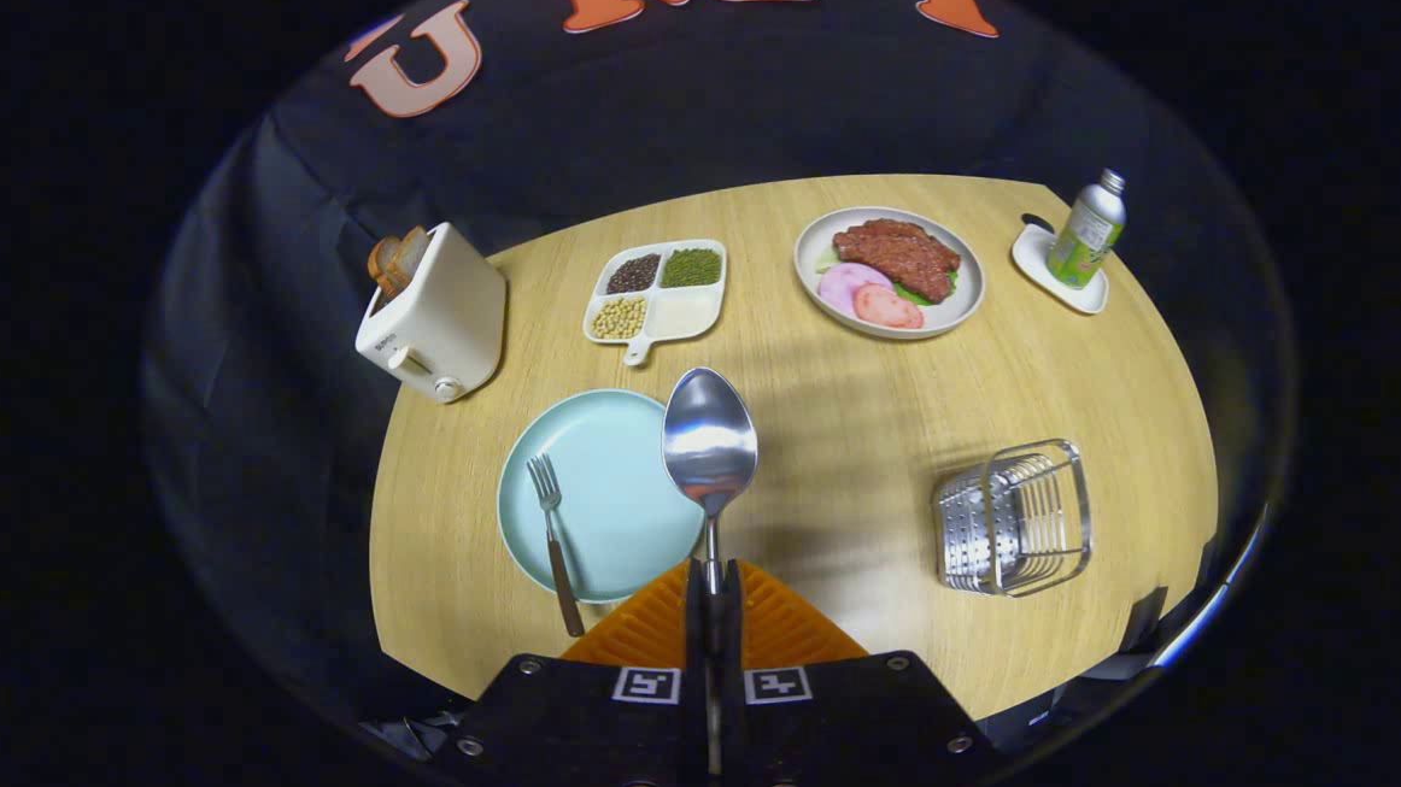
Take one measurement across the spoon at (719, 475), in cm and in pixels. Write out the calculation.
Physical span ≈ 3.3 cm
Edge pixels: (679, 490), (756, 462)
Span in pixels = √((756 - 679)² + (490 - 462)²) = 82 px
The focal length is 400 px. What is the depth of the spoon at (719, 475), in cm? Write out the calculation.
Distance = focal length × physical span / span in pixels = 400 × 3.3 / 82 = 16.1 cm
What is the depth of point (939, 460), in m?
0.293
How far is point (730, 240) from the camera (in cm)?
48.7
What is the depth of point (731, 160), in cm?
54.5
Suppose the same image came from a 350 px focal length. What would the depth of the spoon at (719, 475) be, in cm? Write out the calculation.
Distance = focal length × physical span / span in pixels = 350 × 3.3 / 82 = 14.1 cm
